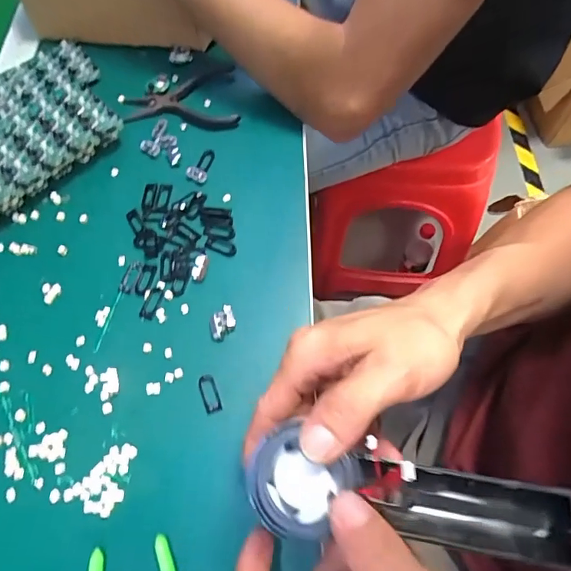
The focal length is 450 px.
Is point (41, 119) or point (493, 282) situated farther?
point (41, 119)

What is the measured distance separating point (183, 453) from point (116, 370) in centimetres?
8.0

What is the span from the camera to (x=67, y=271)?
370 mm

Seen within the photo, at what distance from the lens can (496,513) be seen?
9.34 inches

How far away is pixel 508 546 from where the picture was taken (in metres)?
0.223

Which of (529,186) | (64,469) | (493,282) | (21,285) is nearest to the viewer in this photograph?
(493,282)

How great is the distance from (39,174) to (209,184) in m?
0.149

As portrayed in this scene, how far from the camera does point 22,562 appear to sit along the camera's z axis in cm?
27.7

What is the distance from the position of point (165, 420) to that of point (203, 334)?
0.068 m

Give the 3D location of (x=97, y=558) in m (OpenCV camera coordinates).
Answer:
(-0.119, 0.172, 0.274)

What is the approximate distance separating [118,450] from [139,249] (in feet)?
0.532

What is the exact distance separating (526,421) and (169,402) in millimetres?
267

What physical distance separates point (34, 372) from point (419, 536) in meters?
0.287

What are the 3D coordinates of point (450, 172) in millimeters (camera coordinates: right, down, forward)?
(269, -185, 747)

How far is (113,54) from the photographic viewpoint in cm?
48.2

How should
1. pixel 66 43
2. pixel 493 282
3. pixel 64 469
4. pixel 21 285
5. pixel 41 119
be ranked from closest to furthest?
1. pixel 493 282
2. pixel 64 469
3. pixel 21 285
4. pixel 41 119
5. pixel 66 43

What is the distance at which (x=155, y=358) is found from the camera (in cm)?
33.5

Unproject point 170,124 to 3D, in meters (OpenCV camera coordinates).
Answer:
(-0.112, -0.157, 0.434)

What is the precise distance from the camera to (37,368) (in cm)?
33.4

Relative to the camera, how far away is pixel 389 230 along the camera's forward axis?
43.36 inches

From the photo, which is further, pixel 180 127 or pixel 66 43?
pixel 66 43

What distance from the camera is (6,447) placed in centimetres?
30.9

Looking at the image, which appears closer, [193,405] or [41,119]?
[193,405]
